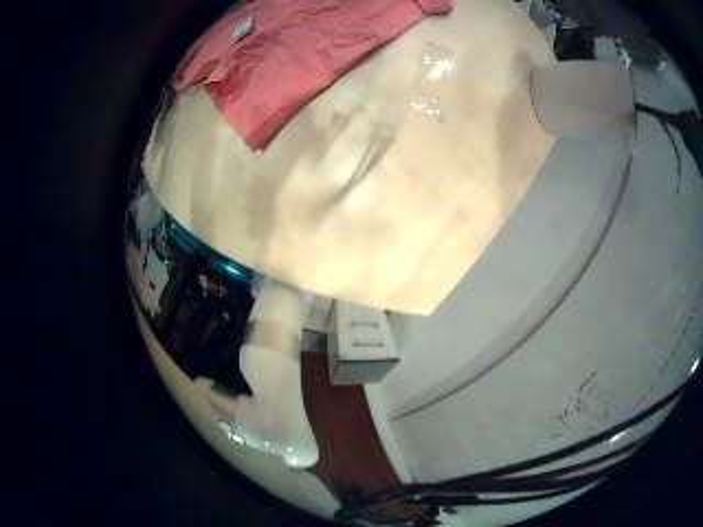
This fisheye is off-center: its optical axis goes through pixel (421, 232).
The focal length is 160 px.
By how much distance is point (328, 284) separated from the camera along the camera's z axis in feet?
0.844

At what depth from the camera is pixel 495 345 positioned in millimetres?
622

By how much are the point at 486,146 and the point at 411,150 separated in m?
0.135

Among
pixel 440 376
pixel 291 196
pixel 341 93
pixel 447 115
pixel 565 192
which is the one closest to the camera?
pixel 341 93

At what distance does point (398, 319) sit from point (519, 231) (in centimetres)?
99.0

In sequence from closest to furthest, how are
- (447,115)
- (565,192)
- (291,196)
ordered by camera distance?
(291,196), (447,115), (565,192)

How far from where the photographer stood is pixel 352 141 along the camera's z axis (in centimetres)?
18.0

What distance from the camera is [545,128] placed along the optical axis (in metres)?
0.269

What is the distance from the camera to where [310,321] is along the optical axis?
116.2 cm

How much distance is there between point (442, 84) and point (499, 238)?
2.470 feet

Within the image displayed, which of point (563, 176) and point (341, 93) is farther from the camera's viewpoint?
point (563, 176)

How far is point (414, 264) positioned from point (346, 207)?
0.162m

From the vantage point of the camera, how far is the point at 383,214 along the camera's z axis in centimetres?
24.0

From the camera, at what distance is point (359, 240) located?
24.4cm

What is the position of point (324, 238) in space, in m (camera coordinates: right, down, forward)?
(-0.144, 0.009, 0.221)

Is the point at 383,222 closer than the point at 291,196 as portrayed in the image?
No

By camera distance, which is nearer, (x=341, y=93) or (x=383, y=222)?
(x=341, y=93)

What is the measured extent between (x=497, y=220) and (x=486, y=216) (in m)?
0.040

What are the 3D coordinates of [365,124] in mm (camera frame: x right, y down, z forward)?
(-70, -135, 176)

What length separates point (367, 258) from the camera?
10.42 inches

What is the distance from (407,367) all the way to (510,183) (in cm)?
120.8

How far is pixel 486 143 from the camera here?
0.250m

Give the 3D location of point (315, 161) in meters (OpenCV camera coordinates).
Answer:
(-0.133, -0.088, 0.173)
